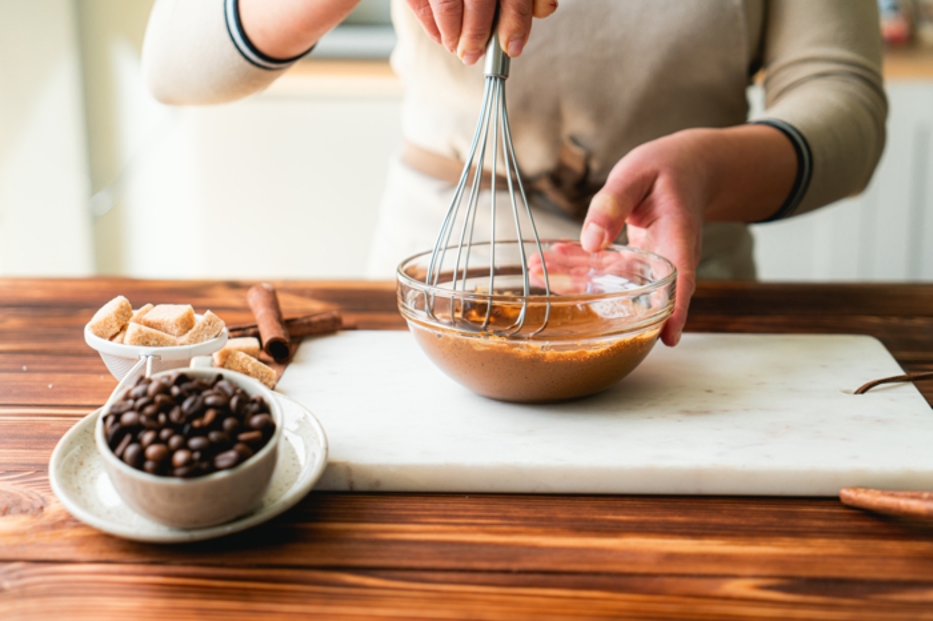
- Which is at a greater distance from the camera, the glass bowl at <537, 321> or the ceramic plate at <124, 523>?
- The glass bowl
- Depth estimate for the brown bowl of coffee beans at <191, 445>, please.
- Roughly 25.8in
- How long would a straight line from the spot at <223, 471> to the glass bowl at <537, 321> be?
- Roughly 11.3in
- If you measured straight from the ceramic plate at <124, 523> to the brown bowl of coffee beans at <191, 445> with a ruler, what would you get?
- Roughly 2.6in
